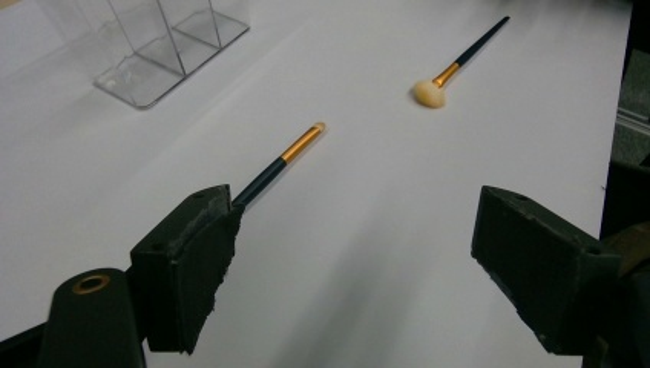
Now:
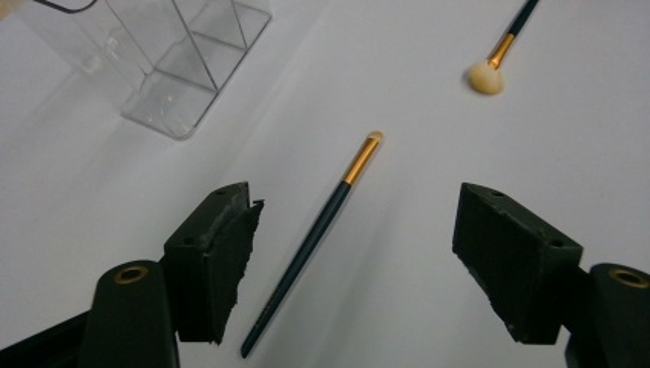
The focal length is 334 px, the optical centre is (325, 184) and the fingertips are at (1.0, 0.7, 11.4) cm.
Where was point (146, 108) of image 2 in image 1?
[118, 81]
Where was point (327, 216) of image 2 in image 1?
[257, 185]
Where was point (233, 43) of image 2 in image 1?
[211, 43]
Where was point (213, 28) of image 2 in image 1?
[196, 30]
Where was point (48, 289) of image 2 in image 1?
out of view
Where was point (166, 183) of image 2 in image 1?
[116, 142]
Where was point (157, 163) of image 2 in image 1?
[113, 126]
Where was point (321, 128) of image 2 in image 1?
[271, 115]
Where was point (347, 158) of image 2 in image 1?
[291, 141]
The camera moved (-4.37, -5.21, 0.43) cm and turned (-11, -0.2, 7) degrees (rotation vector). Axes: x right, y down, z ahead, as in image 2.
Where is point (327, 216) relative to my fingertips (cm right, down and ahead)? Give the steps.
In image 1: (257, 185)
Lens distortion: small
Corrected for the turn = (257, 185) rotated by (11, 0.2, -7) degrees = (254, 129)
Disparity in y = 129 - 216 = -87 px
Pixels from centre = 129 - 184 = -55 px
Depth = (focal length · move down - pixels from centre · move ahead) / disparity = (334 · (-5.21) - (-55) · 0.43) / (-87) = (-1740.14 - (-23.65)) / (-87) = -1716.49 / (-87) = 19.7 cm
Right of the camera = (x - centre x) · depth / focal length = (327 - 325) · 19.7 / 334 = 0.1 cm
Down from the camera = (y - centre y) · depth / focal length = (216 - 184) · 19.7 / 334 = 1.9 cm
From the fingertips = (right, down, depth) - fingertips = (0.1, 1.9, 19.7) - (1.0, 0.7, 11.4) = (-0.9, 1.2, 8.3) cm
Is that point where the fingertips would close? no
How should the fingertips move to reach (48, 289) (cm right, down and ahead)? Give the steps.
In image 1: out of view, so can't triangulate
Depth by eye ≈ 18.9 cm
Right of the camera ≈ -15.9 cm
Down from the camera ≈ 6.0 cm
From the fingertips = (right, down, depth) - fingertips = (-15.9, 6.0, 18.9) - (1.0, 0.7, 11.4) = (-16.9, 5.3, 7.5) cm
Is that point where the fingertips would close? no
